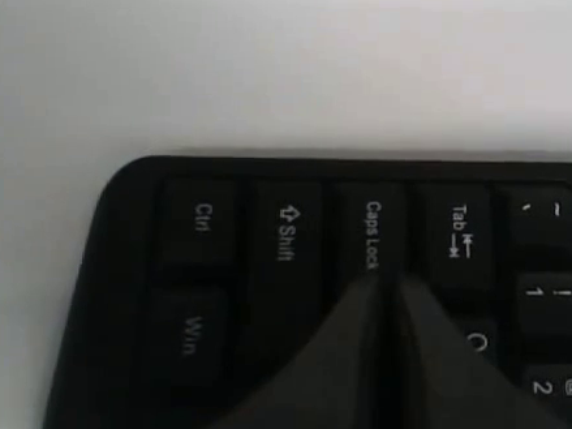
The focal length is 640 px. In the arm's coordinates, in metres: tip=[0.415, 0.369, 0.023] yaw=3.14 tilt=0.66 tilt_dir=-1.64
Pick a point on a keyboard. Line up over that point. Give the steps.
Keyboard: at (568, 270)
Spot straight below the gripper: (374, 357)
Offset right in the image ~ 0.042 m
Offset up in the image ~ 0.019 m
Image right, in the arm's axes = (cos(yaw), sin(yaw)) = (cos(3.14), sin(3.14)) = (-1.000, 0.002)
Image up, in the arm's axes = (-sin(yaw), cos(yaw)) = (-0.002, -1.000)
Move = offset right * image right + offset up * image up = 0.042 * (-1.000, 0.002) + 0.019 * (-0.002, -1.000) = (-0.042, -0.019) m
Goal = tip + move = (0.415, 0.369) + (-0.042, -0.019) = (0.373, 0.350) m
Distance to move = sqrt((-0.042)**2 + (-0.019)**2) = 0.046 m
Lined up already (within 0.02 m)? 0.046 >= 0.02, so no
